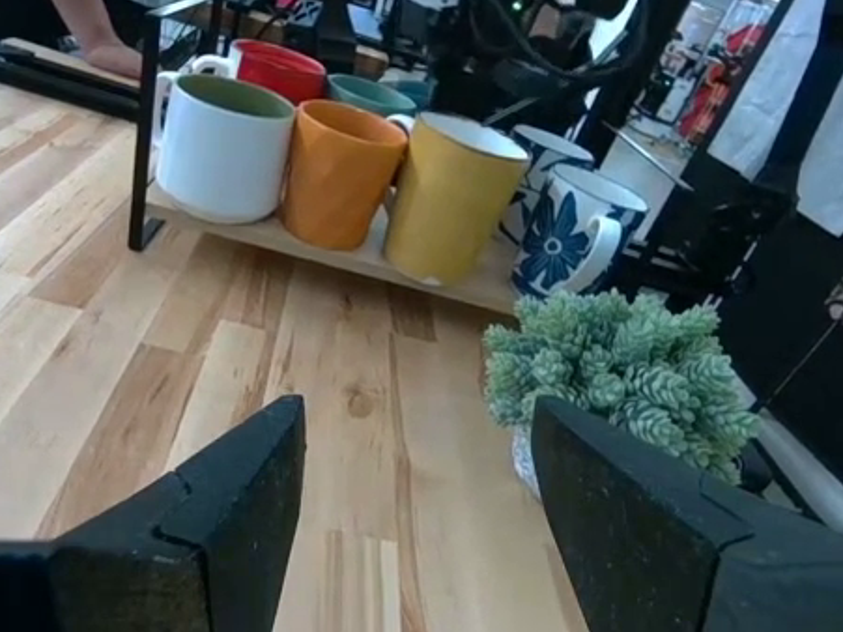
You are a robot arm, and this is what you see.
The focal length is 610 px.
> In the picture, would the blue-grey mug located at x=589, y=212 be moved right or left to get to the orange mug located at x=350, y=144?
left
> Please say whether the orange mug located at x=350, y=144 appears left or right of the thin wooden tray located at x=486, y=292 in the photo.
left
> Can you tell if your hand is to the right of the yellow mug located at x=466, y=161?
Nope
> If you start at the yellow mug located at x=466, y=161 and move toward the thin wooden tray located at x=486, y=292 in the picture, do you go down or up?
down
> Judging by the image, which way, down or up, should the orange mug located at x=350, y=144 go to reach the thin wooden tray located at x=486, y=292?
down
